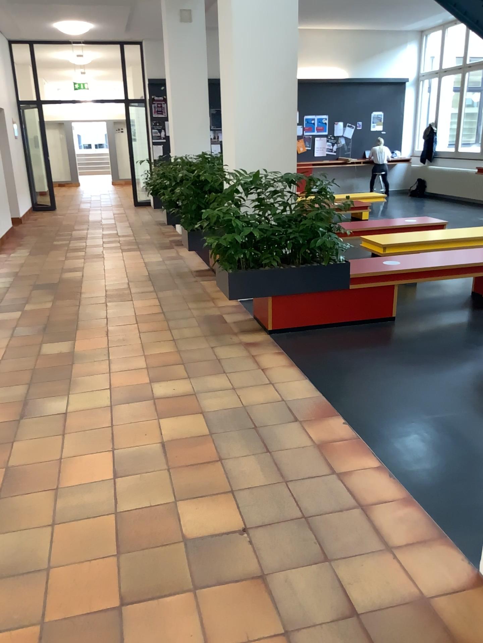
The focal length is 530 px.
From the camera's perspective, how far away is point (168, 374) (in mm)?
3586

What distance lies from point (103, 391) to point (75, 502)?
1.10m

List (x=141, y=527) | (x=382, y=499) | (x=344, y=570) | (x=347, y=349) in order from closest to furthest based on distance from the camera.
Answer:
(x=344, y=570) → (x=141, y=527) → (x=382, y=499) → (x=347, y=349)

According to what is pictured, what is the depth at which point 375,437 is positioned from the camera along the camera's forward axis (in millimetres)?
2787

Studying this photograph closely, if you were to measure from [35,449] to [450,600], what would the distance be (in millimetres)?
2014

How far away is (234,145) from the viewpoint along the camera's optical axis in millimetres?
4750

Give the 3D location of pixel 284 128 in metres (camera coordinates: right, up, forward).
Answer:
(0.39, 1.68, 4.80)

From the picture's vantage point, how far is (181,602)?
71.1 inches

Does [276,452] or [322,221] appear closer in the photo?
[276,452]

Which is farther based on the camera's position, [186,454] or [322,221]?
[322,221]

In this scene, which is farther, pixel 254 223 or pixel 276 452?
pixel 254 223

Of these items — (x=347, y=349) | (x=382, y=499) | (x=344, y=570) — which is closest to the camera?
(x=344, y=570)

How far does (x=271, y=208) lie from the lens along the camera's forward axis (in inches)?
163

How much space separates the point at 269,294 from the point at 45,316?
82.0 inches

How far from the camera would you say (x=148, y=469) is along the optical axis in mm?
2543

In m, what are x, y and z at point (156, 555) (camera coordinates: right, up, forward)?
(-0.32, -0.91, 2.01)

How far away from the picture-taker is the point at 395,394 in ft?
10.6

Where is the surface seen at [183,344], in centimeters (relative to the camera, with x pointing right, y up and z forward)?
(-43, -23, 409)

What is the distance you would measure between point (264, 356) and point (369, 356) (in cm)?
75

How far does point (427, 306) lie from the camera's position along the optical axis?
4.82 meters

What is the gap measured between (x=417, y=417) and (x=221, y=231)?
202cm

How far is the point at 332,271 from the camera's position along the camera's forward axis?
4.26 m

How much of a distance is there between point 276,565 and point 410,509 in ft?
2.12
